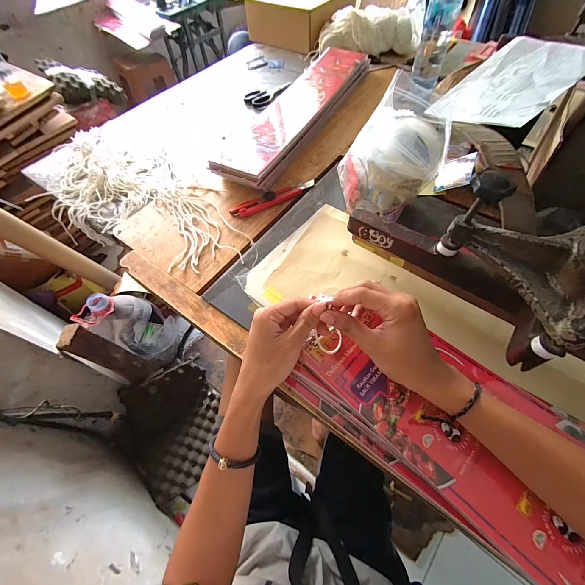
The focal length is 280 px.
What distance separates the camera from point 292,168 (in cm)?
58.0

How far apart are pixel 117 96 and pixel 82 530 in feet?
6.082

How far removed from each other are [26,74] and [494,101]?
5.353 feet

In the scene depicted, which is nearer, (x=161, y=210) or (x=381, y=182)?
(x=381, y=182)

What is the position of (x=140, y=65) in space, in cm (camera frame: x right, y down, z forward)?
(-107.4, -161.2, 199.9)

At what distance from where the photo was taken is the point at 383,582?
1.336ft

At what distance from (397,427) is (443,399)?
0.058m

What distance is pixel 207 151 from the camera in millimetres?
641

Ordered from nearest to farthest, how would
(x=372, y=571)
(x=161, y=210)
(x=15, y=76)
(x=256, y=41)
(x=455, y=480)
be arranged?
1. (x=455, y=480)
2. (x=372, y=571)
3. (x=161, y=210)
4. (x=256, y=41)
5. (x=15, y=76)

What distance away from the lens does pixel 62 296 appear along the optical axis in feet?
3.815

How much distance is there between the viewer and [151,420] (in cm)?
104.3

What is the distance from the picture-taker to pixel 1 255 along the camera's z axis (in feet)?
3.206

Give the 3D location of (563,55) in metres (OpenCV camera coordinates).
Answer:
(0.413, -0.362, 0.430)

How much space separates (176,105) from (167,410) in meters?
1.017

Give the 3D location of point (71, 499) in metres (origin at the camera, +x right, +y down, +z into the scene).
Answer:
(-0.545, 0.510, 0.695)

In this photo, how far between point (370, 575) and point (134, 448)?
0.911 metres

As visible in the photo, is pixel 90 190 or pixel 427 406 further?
pixel 90 190

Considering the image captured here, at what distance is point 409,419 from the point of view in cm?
29.3

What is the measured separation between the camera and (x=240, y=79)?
0.816m

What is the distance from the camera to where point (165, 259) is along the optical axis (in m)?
0.462

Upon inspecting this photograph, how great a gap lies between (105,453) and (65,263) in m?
0.778

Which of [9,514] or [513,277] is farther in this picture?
[9,514]

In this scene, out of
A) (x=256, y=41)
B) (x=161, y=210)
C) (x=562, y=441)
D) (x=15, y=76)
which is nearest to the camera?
(x=562, y=441)
